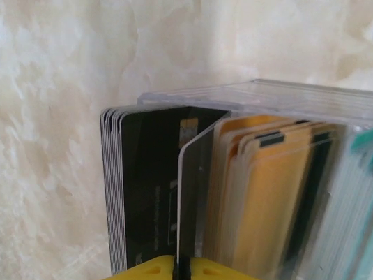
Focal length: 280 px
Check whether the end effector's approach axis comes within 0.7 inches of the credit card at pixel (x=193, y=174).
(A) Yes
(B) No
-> (B)
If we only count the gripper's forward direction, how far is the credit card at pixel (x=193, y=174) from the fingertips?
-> 0.5 centimetres
